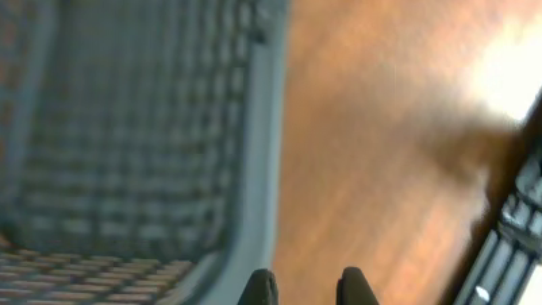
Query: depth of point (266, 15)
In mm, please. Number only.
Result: 345
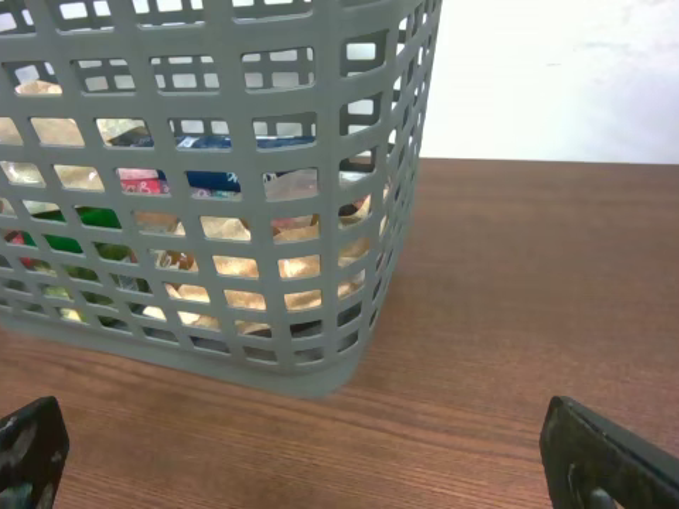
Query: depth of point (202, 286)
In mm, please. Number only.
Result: 240
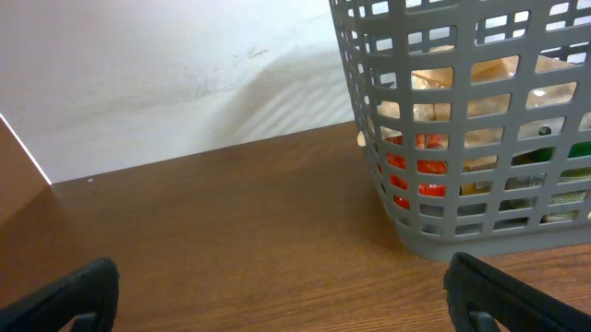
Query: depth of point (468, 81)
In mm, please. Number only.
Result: 180
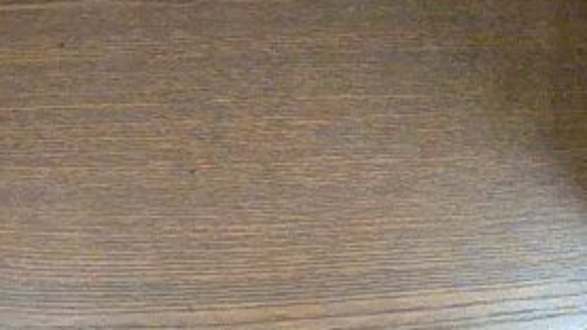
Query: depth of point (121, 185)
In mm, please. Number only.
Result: 319
